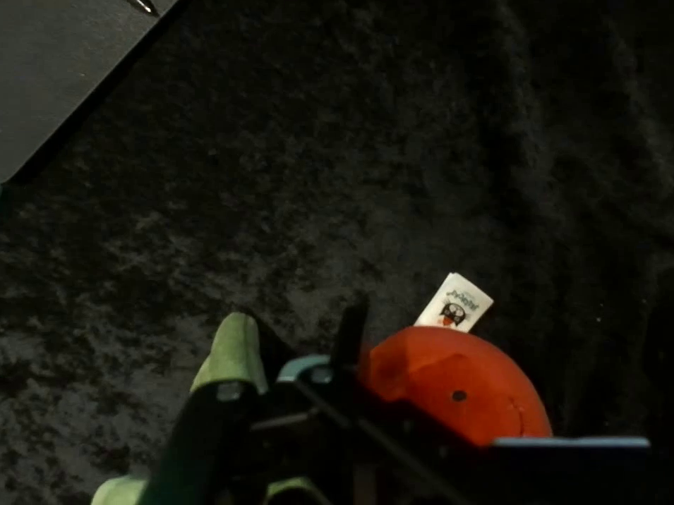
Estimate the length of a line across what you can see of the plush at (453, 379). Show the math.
Actual span ≈ 5.6 cm
Edge pixels: (380, 343), (550, 428)
Apparent span = sqrt((550 - 380)^2 + (428 - 343)^2) = 190 px
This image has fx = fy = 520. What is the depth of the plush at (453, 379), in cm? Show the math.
Distance from the camera = focal length * actual span / apparent span = 520 * 5.6 / 190 = 15.3 cm
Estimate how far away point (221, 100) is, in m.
0.226
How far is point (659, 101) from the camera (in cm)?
19.3
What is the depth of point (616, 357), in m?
0.193
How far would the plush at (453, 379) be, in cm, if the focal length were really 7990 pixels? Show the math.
Distance from the camera = focal length * actual span / apparent span = 7990 * 5.6 / 190 = 235.5 cm
